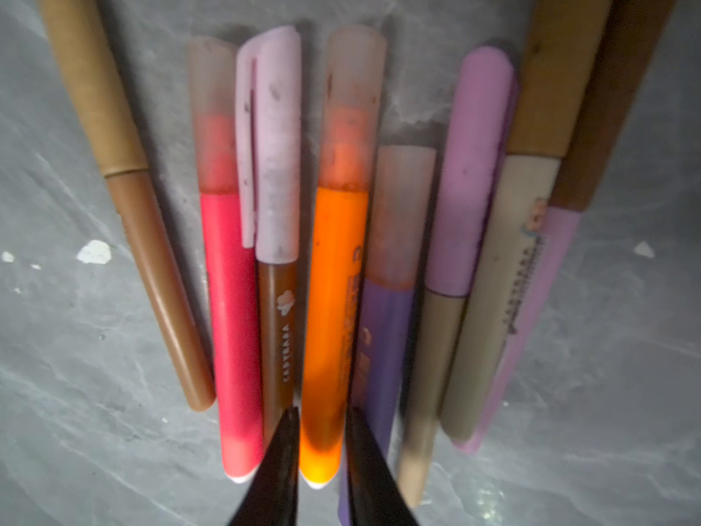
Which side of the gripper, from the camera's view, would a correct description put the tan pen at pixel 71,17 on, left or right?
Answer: Left
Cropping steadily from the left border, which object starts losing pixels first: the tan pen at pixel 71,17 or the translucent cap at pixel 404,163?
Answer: The tan pen
